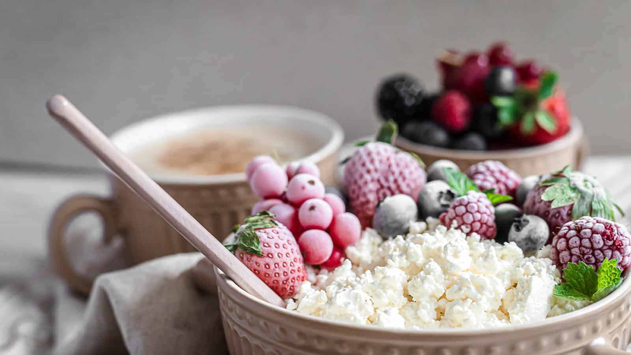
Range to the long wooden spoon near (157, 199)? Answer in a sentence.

From the lens, the long wooden spoon near (157, 199) is about 295mm away.

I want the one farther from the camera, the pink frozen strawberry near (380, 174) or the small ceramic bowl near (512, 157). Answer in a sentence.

Between the pink frozen strawberry near (380, 174) and the small ceramic bowl near (512, 157), the one lying at greater depth is the small ceramic bowl.

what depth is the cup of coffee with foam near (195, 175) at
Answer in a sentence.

The z-distance from the camera to the cup of coffee with foam near (195, 175) is 426mm.

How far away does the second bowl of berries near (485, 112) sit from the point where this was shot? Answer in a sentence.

The z-distance from the camera to the second bowl of berries near (485, 112) is 445mm.

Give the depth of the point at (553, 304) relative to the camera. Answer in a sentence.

The camera depth at the point at (553, 304) is 290mm.

